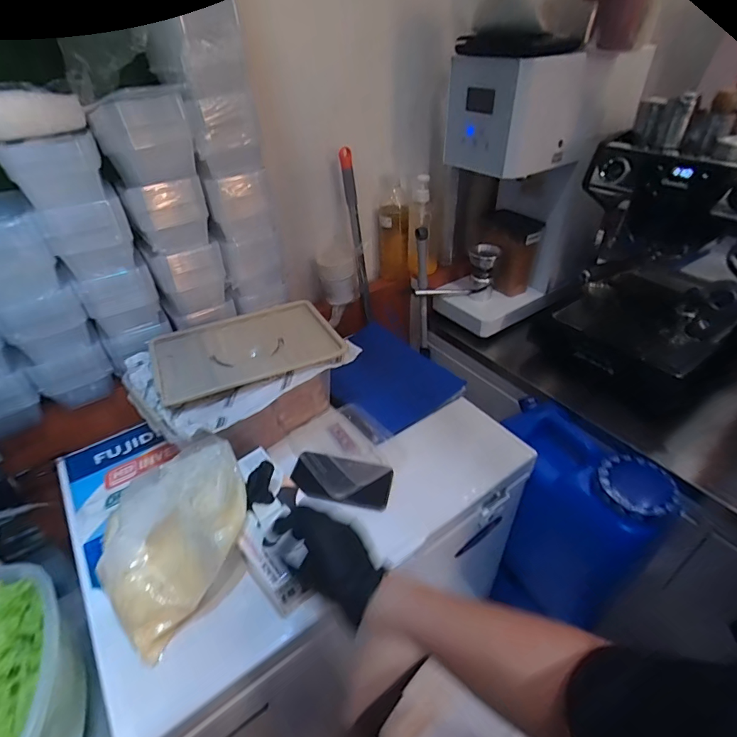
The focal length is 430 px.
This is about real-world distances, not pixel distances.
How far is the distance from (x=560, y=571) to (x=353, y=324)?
0.75 metres

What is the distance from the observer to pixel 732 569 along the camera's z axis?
763mm

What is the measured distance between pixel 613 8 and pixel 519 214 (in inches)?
16.84

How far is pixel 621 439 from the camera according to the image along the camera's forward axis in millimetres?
828

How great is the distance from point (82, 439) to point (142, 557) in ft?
1.30

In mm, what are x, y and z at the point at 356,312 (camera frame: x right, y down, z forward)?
(-30, -144, 1095)

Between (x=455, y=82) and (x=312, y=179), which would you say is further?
(x=312, y=179)

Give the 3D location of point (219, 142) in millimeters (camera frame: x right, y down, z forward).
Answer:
(-251, -380, 721)

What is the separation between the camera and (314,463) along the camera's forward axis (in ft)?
2.38

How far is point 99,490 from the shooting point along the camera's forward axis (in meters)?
0.72

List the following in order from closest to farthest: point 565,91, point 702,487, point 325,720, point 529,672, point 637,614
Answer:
point 529,672, point 702,487, point 565,91, point 637,614, point 325,720

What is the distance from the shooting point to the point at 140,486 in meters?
0.62

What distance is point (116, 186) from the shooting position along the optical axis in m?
0.76

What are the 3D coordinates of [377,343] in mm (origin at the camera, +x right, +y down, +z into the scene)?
(21, -59, 997)

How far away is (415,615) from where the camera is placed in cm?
40.1

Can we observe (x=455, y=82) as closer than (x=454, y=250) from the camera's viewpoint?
Yes

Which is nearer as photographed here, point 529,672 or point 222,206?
point 529,672

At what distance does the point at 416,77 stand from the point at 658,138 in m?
0.57

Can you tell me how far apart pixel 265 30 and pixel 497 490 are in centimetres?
97.3

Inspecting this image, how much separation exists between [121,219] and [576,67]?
0.87 metres

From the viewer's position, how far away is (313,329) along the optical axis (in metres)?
0.79

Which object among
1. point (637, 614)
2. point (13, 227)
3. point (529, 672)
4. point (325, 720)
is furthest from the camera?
point (325, 720)

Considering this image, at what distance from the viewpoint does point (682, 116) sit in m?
0.74
